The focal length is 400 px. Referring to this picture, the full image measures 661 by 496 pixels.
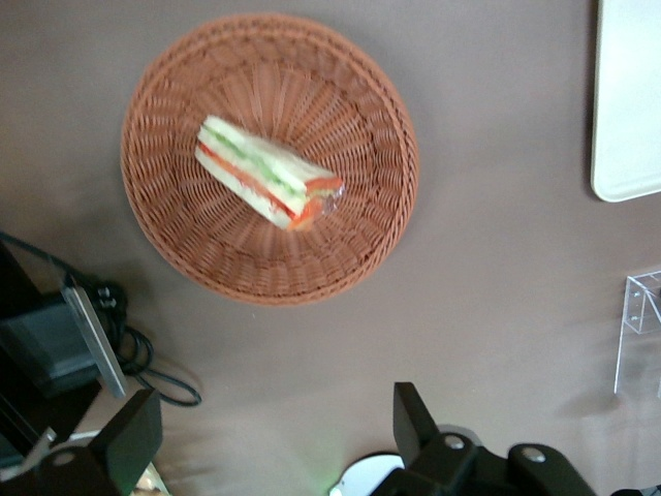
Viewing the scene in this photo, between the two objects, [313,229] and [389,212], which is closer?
[389,212]

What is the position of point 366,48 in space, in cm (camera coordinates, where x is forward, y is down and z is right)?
(39.6, -20.4, 3.2)

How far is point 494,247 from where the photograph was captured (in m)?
0.497

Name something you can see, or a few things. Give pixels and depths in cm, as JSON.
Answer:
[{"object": "sandwich", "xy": [269, 173], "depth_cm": 38.3}, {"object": "cream tray", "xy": [627, 104], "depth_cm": 42.7}, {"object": "round reddish-brown wicker basket", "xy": [207, 259], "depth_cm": 45.2}]

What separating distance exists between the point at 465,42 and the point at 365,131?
0.428 feet

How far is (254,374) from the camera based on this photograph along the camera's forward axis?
56.5 centimetres

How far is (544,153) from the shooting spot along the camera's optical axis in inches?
17.66

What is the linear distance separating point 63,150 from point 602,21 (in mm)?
565

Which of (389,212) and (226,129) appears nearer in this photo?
(226,129)

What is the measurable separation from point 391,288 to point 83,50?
1.377ft

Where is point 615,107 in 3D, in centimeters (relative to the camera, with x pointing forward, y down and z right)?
(42.7, -15.6, 30.2)

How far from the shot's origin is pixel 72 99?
0.403 m

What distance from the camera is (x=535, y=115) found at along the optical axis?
43.0 cm

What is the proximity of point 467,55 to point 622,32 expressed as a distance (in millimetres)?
152

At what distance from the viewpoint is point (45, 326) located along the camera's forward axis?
0.450 metres

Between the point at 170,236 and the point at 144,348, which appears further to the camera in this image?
the point at 144,348

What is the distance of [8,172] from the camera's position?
0.428 meters

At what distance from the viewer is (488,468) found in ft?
0.331
